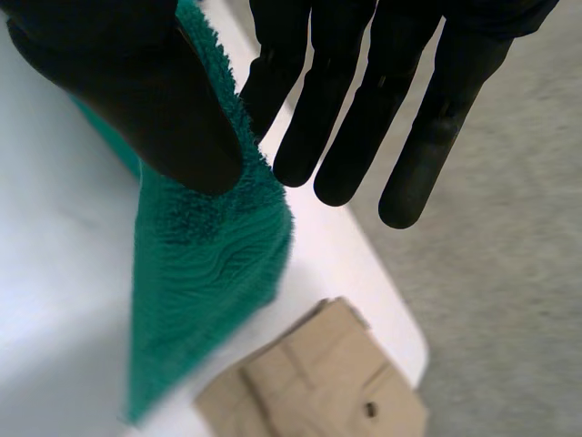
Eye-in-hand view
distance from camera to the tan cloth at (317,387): 0.356 meters
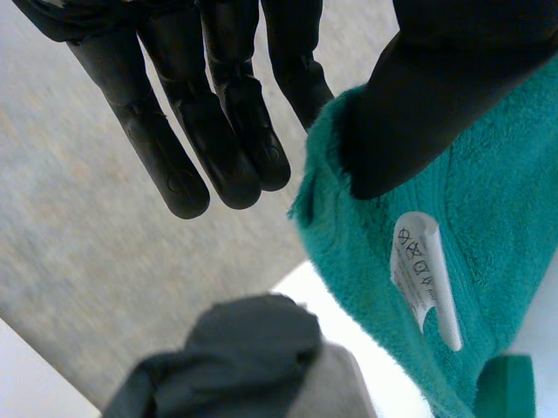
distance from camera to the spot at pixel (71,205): 0.638 meters
